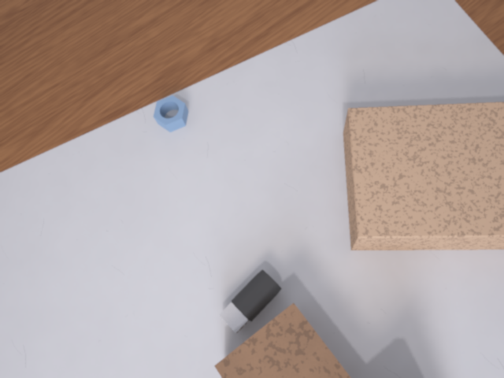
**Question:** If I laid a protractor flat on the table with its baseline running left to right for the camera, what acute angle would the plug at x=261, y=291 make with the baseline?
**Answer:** around 45°

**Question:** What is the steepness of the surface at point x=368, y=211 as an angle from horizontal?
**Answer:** around 0°

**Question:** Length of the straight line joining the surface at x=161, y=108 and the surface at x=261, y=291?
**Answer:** around 0.18 m

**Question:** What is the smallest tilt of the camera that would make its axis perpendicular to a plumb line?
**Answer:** around 69°

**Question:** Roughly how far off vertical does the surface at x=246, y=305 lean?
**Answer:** around 88°

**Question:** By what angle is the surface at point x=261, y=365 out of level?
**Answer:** around 0°

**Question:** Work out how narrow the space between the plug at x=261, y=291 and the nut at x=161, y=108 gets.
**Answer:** around 0.14 m

